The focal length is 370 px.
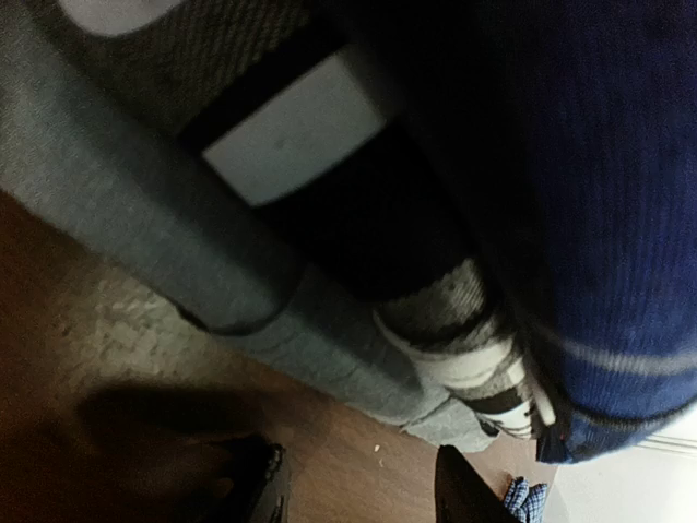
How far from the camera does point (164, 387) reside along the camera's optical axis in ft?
0.23

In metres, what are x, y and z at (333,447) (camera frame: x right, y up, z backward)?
(-0.005, -0.061, -0.111)

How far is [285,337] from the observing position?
66 mm

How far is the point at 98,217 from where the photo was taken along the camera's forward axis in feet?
0.16

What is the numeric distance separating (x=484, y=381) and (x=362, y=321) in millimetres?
30

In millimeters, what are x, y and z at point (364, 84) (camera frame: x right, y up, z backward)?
(1, 17, -33)

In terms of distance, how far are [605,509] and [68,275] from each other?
103.2 centimetres

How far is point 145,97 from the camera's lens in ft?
0.12

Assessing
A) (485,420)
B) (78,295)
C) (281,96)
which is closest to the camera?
(281,96)

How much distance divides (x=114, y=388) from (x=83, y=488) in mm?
25

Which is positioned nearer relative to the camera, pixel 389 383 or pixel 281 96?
pixel 281 96

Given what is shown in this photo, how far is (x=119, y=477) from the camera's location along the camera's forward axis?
0.06 metres

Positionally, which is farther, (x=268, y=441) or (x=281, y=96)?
(x=268, y=441)

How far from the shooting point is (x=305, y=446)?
102 millimetres

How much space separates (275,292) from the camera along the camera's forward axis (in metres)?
0.06

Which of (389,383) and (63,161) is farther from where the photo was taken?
(389,383)

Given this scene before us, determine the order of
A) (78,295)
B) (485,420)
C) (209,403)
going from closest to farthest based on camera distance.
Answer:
(78,295), (209,403), (485,420)

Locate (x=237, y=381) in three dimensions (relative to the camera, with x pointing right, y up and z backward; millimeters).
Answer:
(-28, -30, -85)

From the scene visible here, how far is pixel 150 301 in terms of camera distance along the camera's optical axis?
2.71 inches

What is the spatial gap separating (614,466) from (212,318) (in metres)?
1.03

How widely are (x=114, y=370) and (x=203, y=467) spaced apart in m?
0.03

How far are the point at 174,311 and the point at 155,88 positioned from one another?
0.05m

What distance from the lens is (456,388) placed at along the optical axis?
7.7cm
